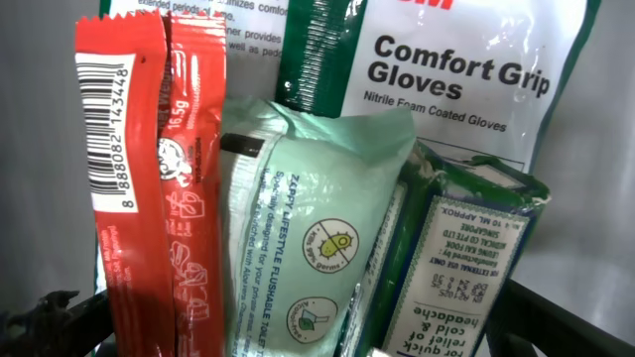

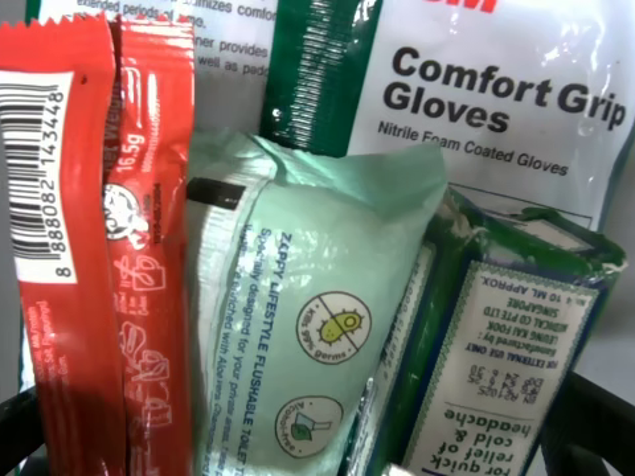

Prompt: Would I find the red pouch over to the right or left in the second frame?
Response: Left

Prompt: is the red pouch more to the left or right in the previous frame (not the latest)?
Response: Left

